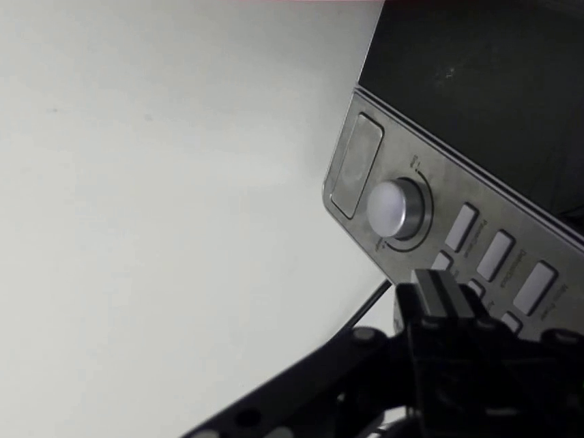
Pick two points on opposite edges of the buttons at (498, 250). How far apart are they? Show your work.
Actual size ≈ 2.2 cm
Opposite edges: (483, 276), (508, 234)
Size in the image = √((508 − 483)² + (276 − 234)²) = 49 px
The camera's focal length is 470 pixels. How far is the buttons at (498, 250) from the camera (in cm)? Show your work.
Distance = focal length × actual size ÷ size in the image = 470 × 2.2 ÷ 49 = 21.1 cm
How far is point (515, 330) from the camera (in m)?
0.195
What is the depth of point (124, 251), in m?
0.278
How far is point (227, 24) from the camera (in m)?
0.232
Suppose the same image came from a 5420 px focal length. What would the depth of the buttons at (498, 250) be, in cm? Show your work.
Distance = focal length × actual size ÷ size in the image = 5420 × 2.2 ÷ 49 = 243.3 cm
